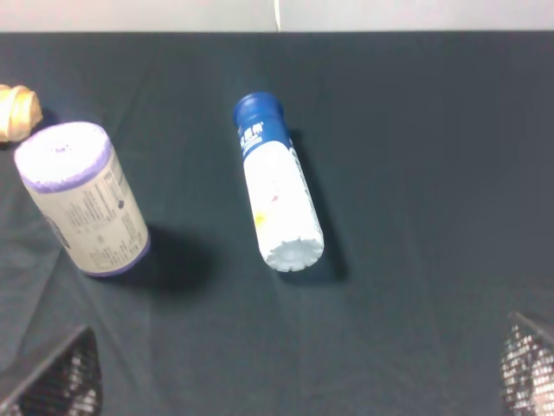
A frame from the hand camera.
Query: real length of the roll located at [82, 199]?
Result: ~12.7cm.
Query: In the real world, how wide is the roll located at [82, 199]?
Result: ~6.0cm.
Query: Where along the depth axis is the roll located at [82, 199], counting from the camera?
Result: ~35.5cm.
